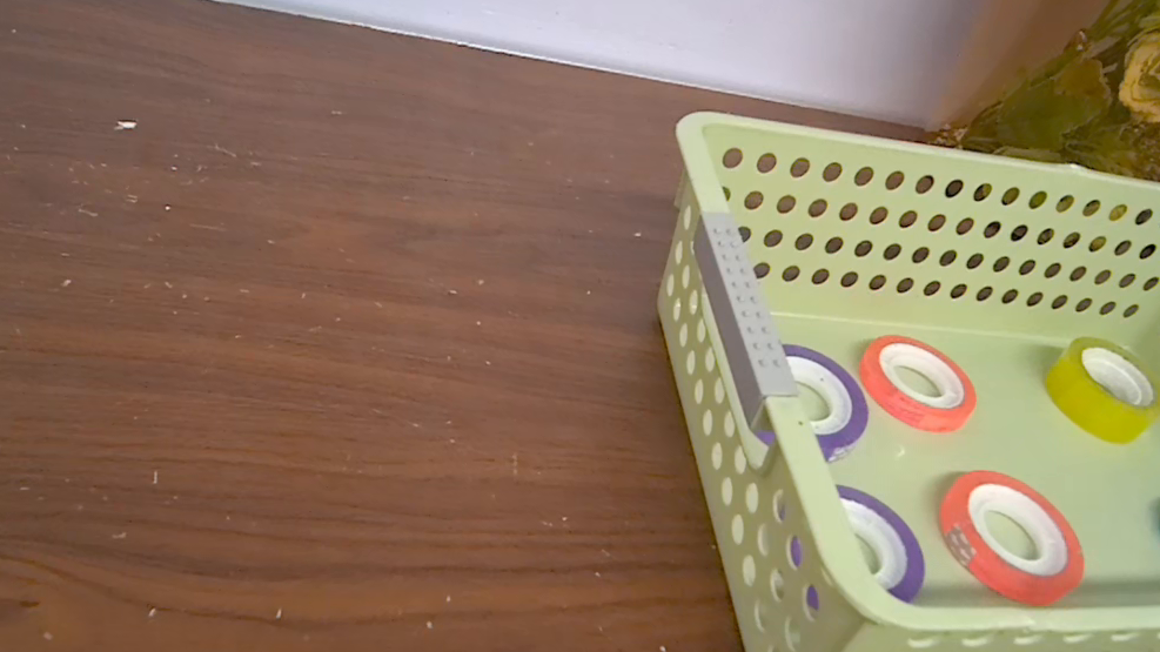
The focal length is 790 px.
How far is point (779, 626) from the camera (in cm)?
22.3
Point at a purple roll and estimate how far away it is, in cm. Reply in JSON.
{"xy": [819, 374], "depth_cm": 34.5}
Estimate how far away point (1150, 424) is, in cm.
37.4
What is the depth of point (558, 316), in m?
0.35
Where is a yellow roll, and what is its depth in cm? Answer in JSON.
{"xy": [1101, 384], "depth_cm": 37.0}
